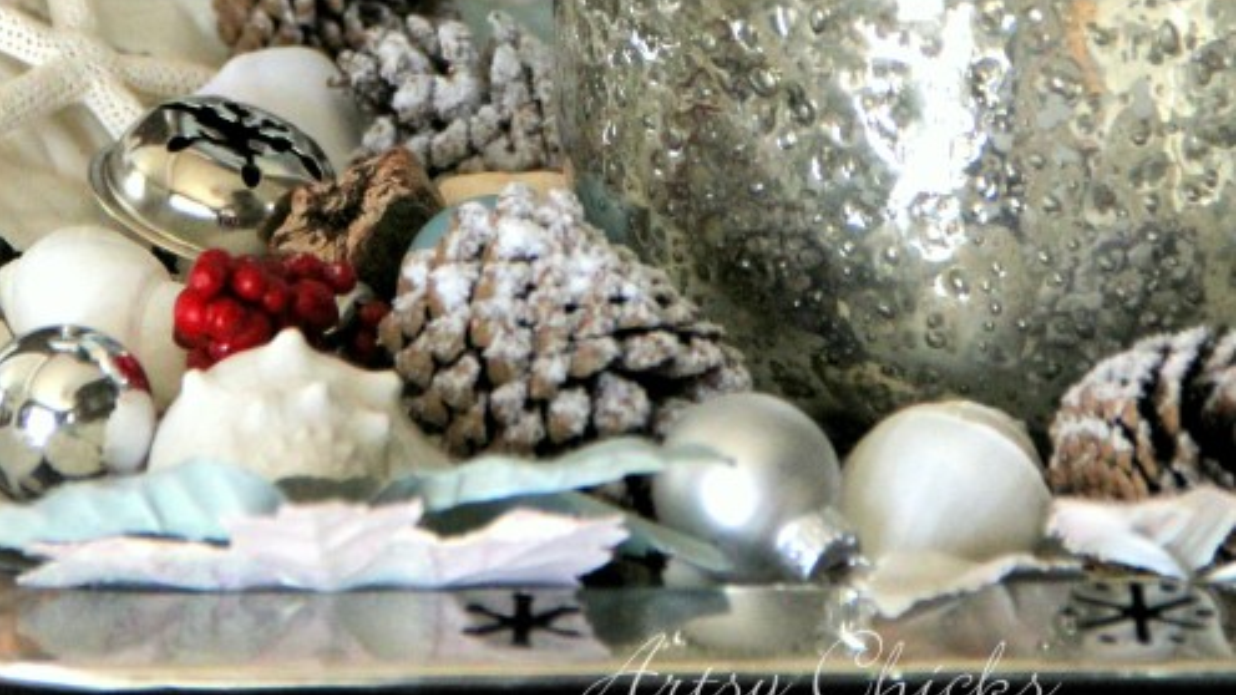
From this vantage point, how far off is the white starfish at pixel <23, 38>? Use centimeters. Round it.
82
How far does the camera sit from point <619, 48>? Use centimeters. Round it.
75
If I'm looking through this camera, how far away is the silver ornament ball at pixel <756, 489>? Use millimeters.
686
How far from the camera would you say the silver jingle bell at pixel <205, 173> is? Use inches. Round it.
30
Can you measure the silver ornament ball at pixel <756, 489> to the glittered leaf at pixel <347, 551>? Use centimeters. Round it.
6
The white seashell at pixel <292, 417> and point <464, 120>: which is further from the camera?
point <464, 120>
